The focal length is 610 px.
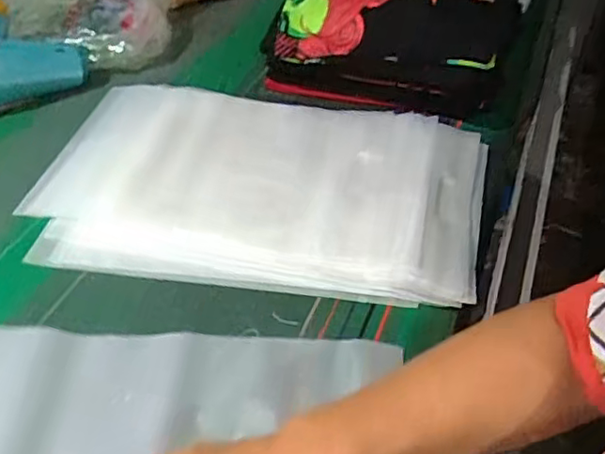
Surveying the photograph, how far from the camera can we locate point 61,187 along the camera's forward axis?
635 mm

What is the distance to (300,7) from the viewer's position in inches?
29.55

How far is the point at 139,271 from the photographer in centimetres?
57.5

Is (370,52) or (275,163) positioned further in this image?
(370,52)

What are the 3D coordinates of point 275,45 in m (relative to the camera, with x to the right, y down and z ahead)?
(-0.033, -0.226, 0.760)

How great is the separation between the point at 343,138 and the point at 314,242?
174 mm

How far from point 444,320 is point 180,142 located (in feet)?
1.128

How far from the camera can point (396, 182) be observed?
65.4cm

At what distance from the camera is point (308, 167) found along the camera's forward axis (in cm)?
66.8

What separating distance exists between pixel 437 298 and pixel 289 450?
0.797 ft

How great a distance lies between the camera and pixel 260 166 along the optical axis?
2.171ft

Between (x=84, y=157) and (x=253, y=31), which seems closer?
(x=84, y=157)

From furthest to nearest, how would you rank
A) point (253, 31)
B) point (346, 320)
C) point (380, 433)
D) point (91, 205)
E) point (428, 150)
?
point (253, 31) > point (428, 150) > point (91, 205) > point (346, 320) > point (380, 433)

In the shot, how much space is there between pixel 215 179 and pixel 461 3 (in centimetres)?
38.7

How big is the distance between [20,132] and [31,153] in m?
0.032

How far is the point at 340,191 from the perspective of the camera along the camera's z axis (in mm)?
637

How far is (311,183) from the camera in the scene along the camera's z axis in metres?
0.647

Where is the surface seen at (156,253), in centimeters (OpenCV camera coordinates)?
(-14.0, 2.5, 58.8)

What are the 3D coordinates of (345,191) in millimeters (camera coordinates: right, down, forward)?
(45, -37, 637)

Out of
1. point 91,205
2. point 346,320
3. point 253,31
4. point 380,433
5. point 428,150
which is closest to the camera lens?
point 380,433

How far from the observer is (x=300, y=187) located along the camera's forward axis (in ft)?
2.129

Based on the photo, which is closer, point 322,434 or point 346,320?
point 322,434

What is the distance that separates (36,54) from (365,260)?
0.479m
